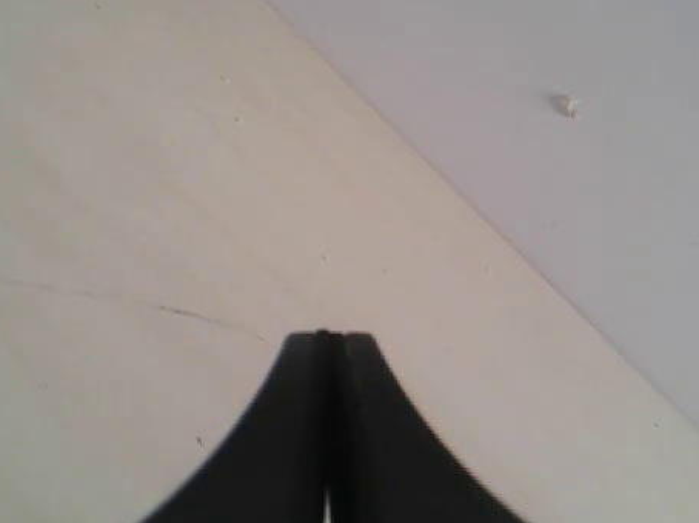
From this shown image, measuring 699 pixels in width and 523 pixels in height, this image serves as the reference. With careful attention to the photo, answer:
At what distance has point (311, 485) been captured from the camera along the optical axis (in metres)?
0.078

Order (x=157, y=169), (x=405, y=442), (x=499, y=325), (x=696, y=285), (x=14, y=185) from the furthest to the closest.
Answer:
(x=696, y=285)
(x=499, y=325)
(x=157, y=169)
(x=14, y=185)
(x=405, y=442)

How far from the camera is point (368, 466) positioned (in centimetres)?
8.1

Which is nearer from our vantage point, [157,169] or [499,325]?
[157,169]

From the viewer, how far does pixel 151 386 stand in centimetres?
33.0

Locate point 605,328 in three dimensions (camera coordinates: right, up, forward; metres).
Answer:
(0.244, -0.062, 0.743)

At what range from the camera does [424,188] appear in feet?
2.115

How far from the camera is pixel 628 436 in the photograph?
65.5 cm

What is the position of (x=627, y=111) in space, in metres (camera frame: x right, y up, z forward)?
(0.225, 0.122, 0.615)

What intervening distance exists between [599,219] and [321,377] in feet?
2.041

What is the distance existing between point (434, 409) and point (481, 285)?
0.557 feet

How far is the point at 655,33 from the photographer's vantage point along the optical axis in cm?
57.5

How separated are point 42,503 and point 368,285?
26.4cm

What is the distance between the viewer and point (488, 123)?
25.60 inches

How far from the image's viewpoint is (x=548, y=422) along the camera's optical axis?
1.868 feet

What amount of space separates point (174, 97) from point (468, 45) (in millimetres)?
270

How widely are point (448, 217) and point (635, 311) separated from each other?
0.213 meters

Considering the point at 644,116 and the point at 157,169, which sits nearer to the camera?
the point at 157,169

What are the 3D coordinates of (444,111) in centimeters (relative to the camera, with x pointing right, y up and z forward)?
(8.3, 13.1, 65.3)

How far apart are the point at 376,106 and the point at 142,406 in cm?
41.1

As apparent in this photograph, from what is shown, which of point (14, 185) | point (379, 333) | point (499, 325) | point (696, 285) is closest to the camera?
point (14, 185)

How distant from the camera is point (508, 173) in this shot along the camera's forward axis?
2.208 feet

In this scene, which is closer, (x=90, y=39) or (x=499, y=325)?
(x=90, y=39)
